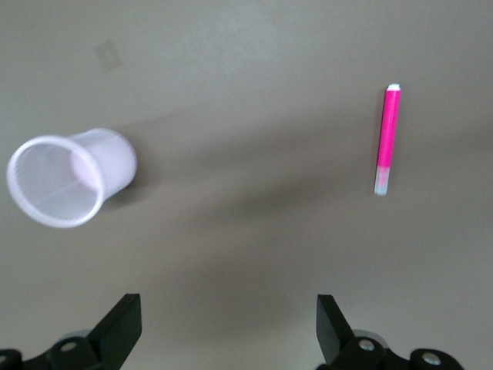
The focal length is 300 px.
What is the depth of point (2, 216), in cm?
40.0
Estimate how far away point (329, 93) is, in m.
0.348
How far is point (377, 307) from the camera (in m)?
0.442
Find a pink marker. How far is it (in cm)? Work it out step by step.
Pixel: (393, 94)
Opposite edges: (380, 194), (394, 84)
Size in pixels = sqrt((394 - 380)**2 + (194 - 84)**2) = 111 px
Real size ~ 13.3 cm
Depth = focal length * real size / size in pixels = 300 * 13.3 / 111 = 35.9 cm
